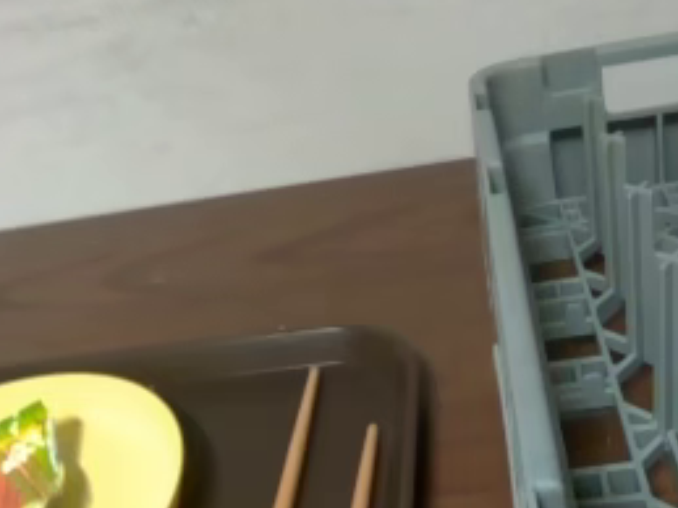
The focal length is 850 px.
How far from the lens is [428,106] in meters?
0.595

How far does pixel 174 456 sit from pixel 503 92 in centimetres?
24.9

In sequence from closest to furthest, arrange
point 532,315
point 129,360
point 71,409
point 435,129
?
point 532,315 → point 71,409 → point 129,360 → point 435,129

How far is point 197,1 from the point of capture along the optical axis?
0.582 metres

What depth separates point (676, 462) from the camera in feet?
0.961

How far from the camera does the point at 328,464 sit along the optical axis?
355mm

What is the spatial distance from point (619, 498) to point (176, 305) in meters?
0.309

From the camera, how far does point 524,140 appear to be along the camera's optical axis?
1.521 ft

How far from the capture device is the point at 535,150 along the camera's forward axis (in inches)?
18.35

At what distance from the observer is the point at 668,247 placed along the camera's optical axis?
422mm

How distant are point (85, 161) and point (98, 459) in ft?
1.019

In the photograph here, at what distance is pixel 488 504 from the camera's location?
318 mm

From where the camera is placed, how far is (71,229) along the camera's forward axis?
0.651m

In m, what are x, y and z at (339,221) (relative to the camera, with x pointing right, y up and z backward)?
(0.002, 0.021, -0.566)

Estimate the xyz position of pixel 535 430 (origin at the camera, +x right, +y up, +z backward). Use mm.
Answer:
(49, -44, -206)

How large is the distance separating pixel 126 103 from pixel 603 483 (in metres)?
0.448

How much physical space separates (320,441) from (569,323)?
0.127 metres

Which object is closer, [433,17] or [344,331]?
[344,331]

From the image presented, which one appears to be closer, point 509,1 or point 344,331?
point 344,331

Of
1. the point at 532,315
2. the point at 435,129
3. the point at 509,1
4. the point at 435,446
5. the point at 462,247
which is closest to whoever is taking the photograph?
the point at 532,315

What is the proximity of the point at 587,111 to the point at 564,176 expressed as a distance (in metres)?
0.038

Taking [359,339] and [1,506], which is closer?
[1,506]

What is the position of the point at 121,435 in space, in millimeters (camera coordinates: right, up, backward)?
(-98, -83, -392)
